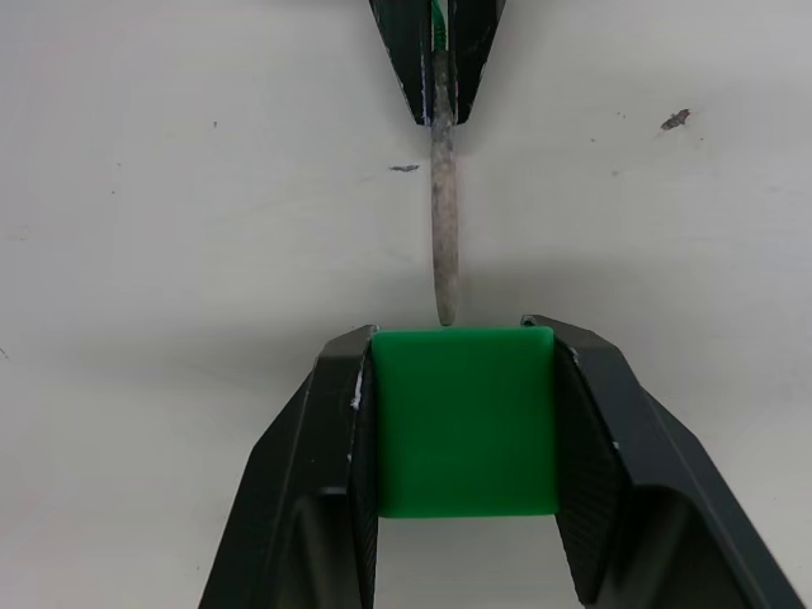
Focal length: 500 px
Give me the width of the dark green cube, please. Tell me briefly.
Probably around 2.7 cm.
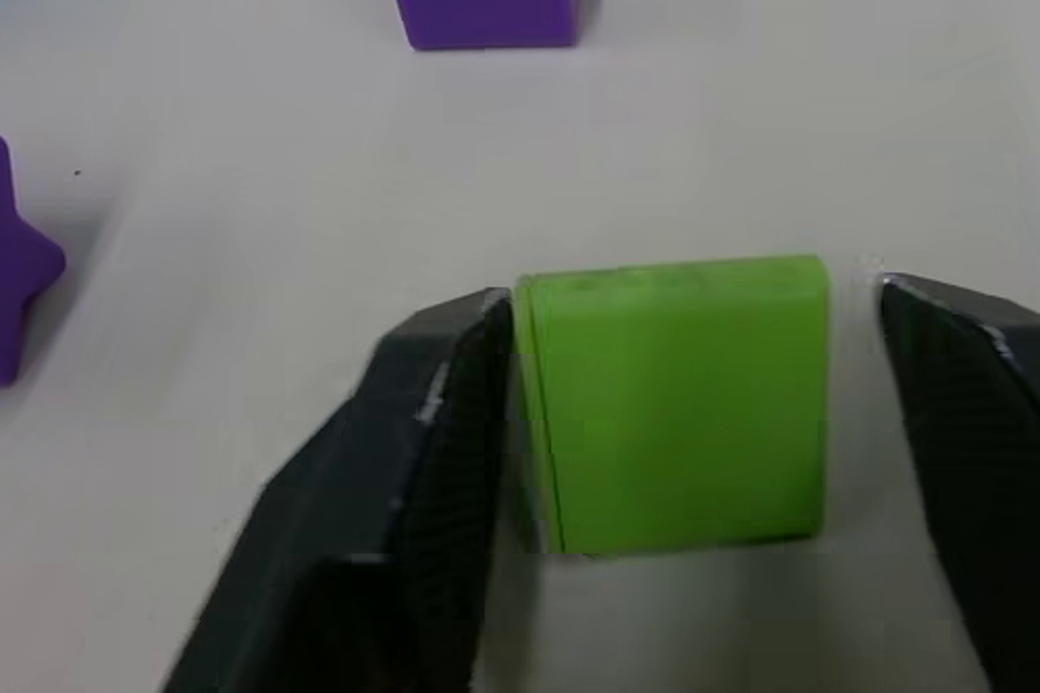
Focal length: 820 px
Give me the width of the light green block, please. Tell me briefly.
Probably around 3.3 cm.
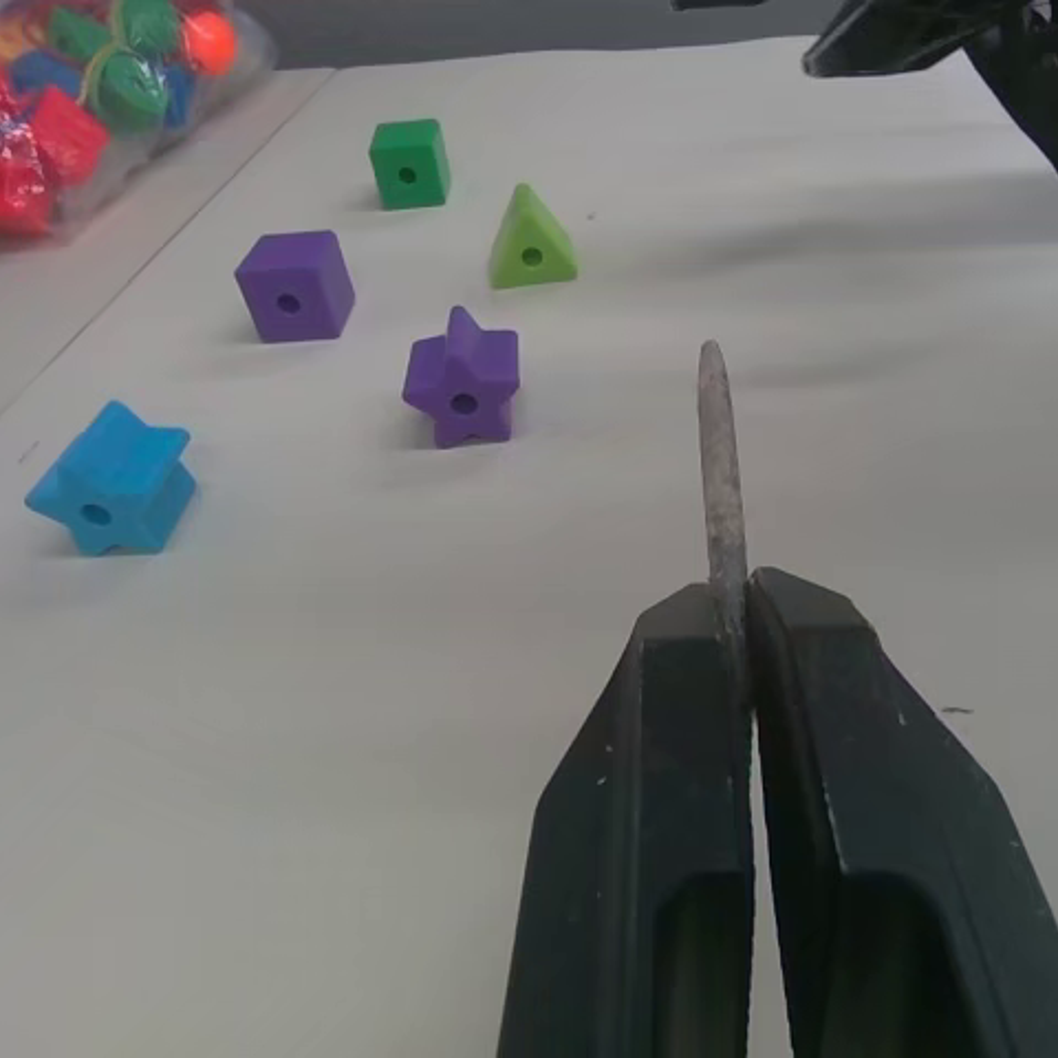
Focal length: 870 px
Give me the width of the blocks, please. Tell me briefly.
Probably around 3.2 cm.
